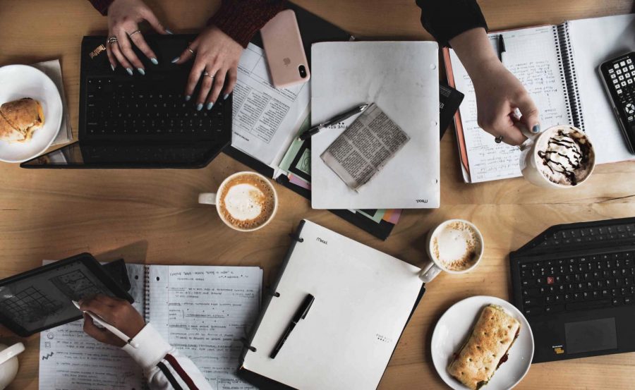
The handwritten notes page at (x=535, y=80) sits 95.0 centimetres from the camera.
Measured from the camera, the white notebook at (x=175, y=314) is 93.3 centimetres away.
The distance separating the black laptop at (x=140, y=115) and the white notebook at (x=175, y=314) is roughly 35.4 centimetres.
